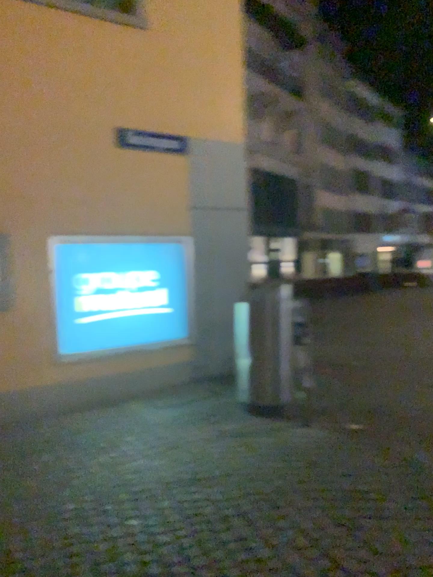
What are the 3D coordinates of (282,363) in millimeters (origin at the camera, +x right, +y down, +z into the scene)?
(635, 773, 4668)

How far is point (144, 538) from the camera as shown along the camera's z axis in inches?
105

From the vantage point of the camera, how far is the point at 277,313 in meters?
4.59

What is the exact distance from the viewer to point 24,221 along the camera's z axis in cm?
462

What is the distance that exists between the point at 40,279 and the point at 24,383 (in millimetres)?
1011

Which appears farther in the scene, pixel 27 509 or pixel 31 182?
pixel 31 182

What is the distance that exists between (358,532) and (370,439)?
138 centimetres

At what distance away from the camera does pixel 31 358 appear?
186 inches

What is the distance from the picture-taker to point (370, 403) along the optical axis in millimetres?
4762

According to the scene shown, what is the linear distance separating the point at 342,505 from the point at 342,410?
5.75 ft

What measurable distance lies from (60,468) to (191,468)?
0.96 metres

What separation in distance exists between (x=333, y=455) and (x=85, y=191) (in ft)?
11.2

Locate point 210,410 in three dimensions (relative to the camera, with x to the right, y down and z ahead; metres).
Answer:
(-0.06, 1.24, 4.73)

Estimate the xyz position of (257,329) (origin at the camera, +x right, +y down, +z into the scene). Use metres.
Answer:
(0.39, 0.44, 4.56)

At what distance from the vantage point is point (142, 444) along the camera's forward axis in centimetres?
395

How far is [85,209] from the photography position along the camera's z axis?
4973 mm

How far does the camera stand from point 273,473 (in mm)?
3365

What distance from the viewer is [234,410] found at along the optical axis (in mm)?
4719

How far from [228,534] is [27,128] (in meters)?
3.97
